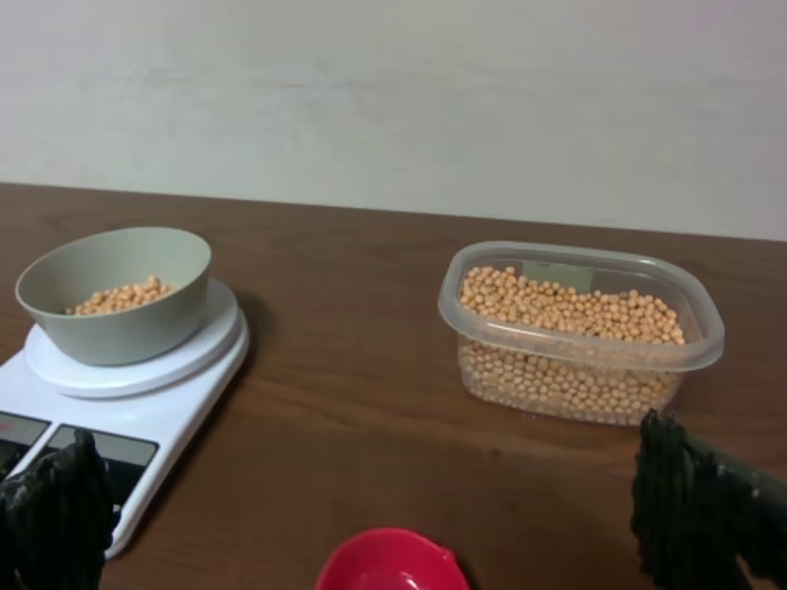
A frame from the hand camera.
Q: Tell me how much farther the gripper must advance to line up with the bowl at (x=107, y=261).
A: Roughly 29.2 cm
Q: gap between jaw tips and the scale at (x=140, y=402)?
A: Roughly 26.8 cm
Q: The bowl at (x=107, y=261): left or right of the hand?
A: Left
